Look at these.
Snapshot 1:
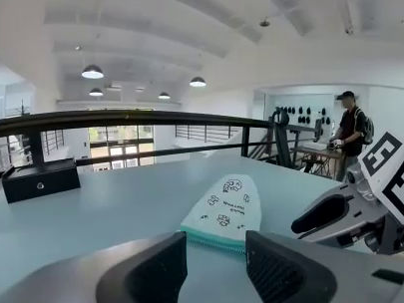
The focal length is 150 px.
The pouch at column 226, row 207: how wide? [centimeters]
12.5
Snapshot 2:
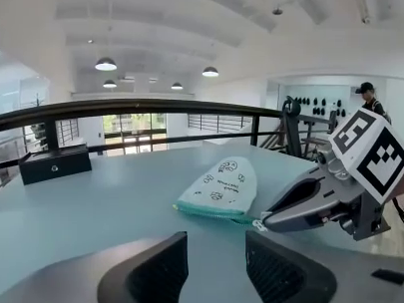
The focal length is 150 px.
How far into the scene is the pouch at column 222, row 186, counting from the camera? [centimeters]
29.8
